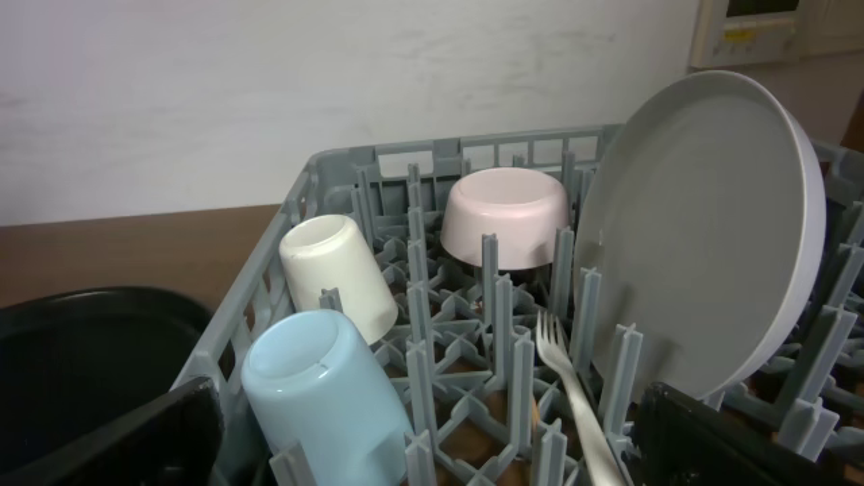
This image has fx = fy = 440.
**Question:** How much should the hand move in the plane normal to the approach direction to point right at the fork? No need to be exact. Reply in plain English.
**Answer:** 9 centimetres right and 12 centimetres down to line up with the fork.

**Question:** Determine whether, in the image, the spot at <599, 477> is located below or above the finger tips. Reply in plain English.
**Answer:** In the image, the spot at <599, 477> is below the finger tips.

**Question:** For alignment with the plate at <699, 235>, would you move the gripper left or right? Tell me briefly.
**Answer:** Right.

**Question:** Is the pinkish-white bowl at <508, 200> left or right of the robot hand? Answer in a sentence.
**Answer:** I'm going with right.

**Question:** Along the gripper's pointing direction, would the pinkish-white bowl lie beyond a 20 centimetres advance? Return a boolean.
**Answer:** true

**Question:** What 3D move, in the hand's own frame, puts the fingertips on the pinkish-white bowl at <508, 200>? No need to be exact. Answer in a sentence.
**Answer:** In the gripper frame, the offset from the fingertips to the pinkish-white bowl at <508, 200> is 6 centimetres right, 5 centimetres down and 26 centimetres forward.

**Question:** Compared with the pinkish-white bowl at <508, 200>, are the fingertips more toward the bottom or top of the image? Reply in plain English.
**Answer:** The fingertips are nearer the bottom of the image than the pinkish-white bowl at <508, 200>.

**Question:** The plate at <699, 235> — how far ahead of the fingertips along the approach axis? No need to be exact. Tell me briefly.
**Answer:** Roughly 14 centimetres.

